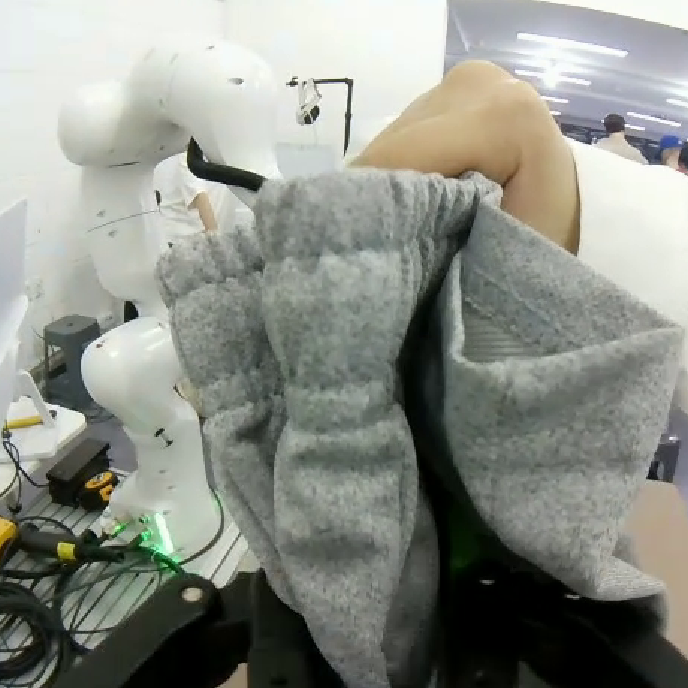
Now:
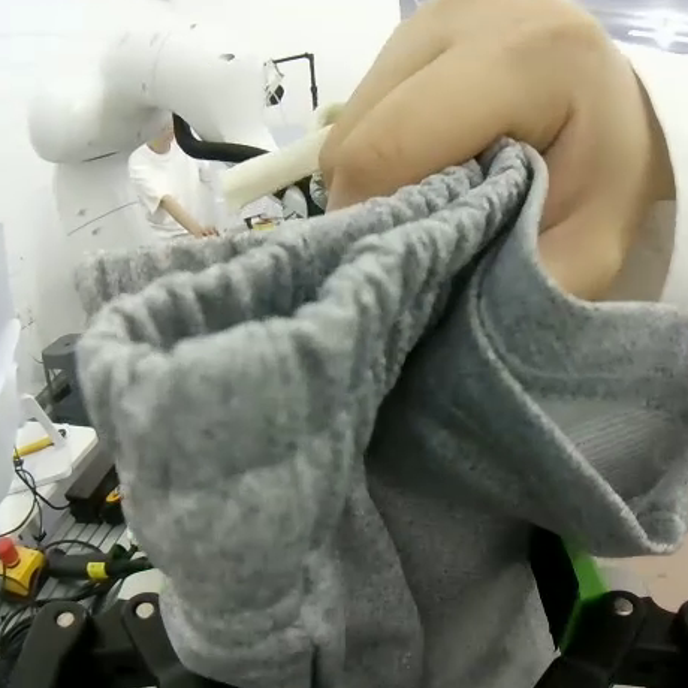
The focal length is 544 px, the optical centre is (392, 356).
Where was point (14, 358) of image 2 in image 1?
[18, 334]
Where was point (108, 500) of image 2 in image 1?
[87, 486]
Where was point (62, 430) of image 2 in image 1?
[52, 410]
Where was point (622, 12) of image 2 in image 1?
[662, 79]
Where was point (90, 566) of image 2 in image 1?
[60, 546]
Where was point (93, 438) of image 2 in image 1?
[81, 424]
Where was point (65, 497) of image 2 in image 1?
[46, 476]
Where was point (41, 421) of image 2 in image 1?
[33, 398]
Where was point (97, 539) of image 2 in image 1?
[71, 521]
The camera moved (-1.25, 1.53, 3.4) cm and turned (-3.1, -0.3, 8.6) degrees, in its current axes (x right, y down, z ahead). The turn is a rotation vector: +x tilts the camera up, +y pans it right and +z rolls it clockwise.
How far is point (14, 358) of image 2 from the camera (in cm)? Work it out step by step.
Match in image 1: (18, 334)
Lens distortion: too large to triangulate
Depth ≈ 88.3 cm
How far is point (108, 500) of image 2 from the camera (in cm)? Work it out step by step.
Match in image 1: (87, 486)
Lens distortion: too large to triangulate
Depth ≈ 86.2 cm
